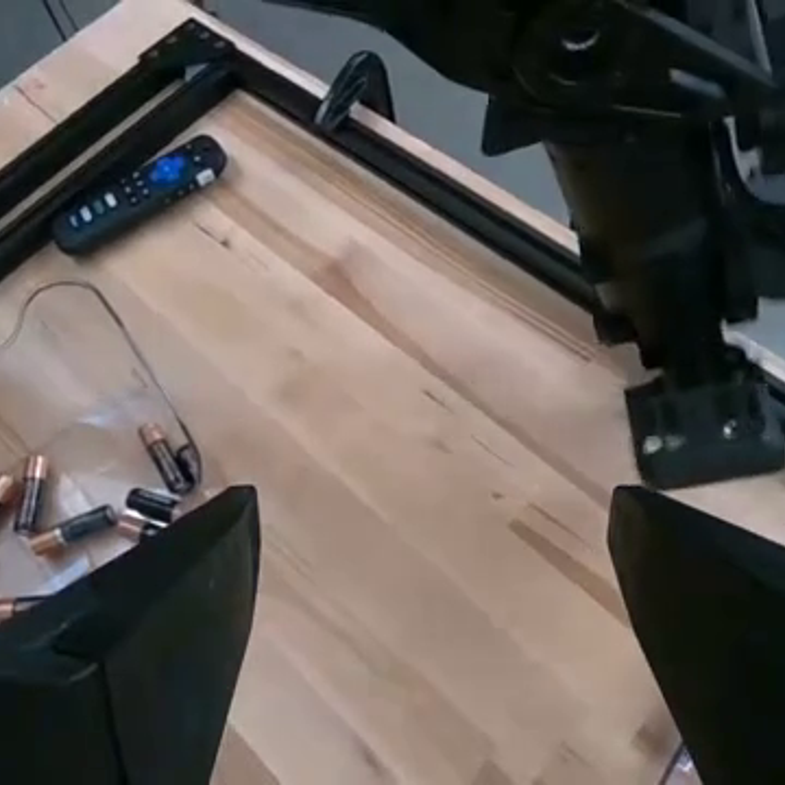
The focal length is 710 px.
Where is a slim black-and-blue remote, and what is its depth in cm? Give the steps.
Location: (140, 195)
Opposite edges: (54, 241), (221, 146)
Apparent size = √((221 − 54)² + (241 − 146)²) = 192 px
True size ≈ 14.2 cm
Distance = focal length × true size ÷ apparent size = 710 × 14.2 ÷ 192 = 52.5 cm
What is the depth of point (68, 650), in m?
0.060
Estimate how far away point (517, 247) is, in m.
0.468
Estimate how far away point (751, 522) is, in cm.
38.0
